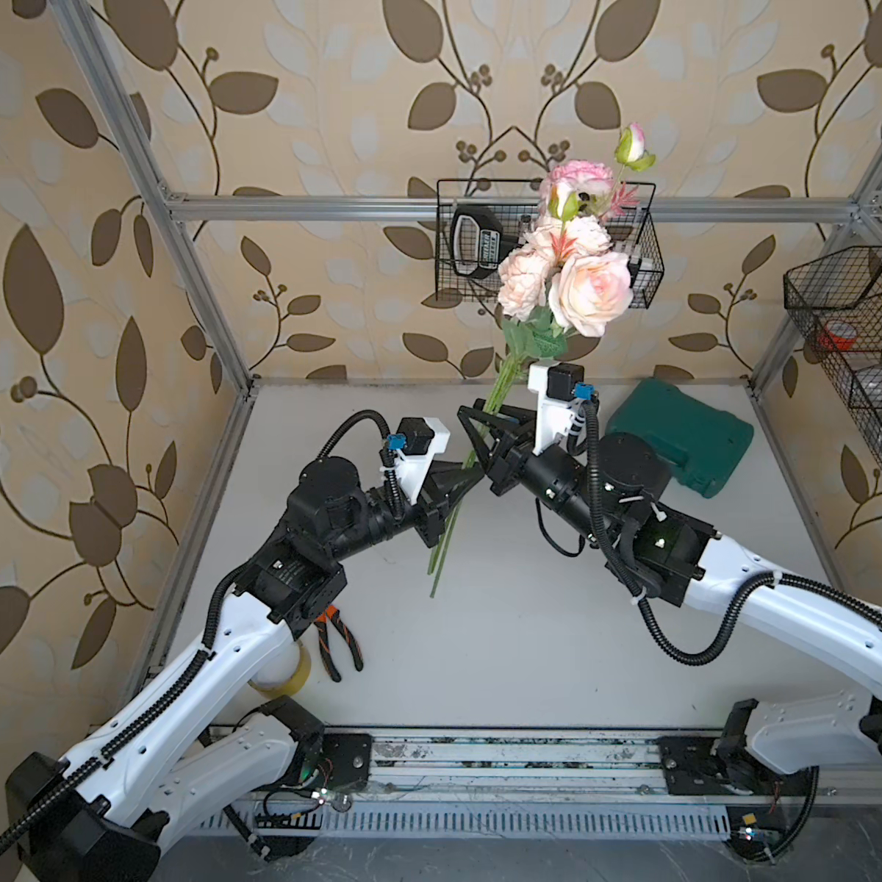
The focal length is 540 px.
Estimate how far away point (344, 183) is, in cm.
92.1
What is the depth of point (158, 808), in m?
0.472
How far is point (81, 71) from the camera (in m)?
0.769
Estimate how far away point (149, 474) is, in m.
0.923
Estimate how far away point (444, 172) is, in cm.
91.3
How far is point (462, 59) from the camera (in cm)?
77.9
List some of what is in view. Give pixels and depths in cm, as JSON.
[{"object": "red small object in basket", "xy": [825, 337], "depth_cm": 83.4}, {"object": "clear plastic bag in basket", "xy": [879, 386], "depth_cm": 81.1}, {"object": "green plastic tool case", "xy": [720, 442], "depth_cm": 105.1}, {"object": "yellow tape roll", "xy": [295, 683], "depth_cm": 80.5}]
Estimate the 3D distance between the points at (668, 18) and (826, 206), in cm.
43.0
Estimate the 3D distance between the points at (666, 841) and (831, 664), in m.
0.417
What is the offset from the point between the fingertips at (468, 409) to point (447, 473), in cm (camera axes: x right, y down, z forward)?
-2.4, 7.4, 0.3
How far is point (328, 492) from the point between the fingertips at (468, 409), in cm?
19.3
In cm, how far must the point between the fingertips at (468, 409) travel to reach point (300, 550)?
23.7
